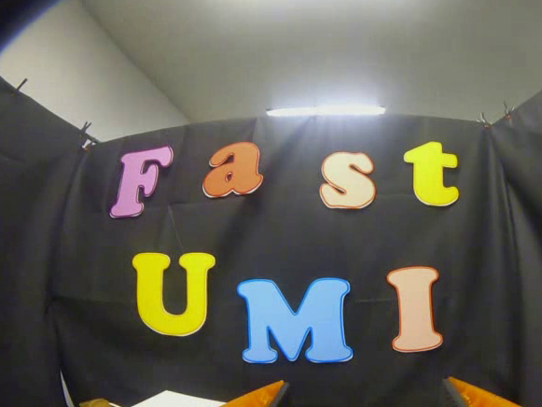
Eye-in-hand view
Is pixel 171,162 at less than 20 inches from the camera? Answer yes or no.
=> no
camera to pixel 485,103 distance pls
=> About 83.8 inches.
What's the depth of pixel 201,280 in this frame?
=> Somewhere near 34.8 inches.
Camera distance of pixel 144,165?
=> It's roughly 44.5 inches from the lens.
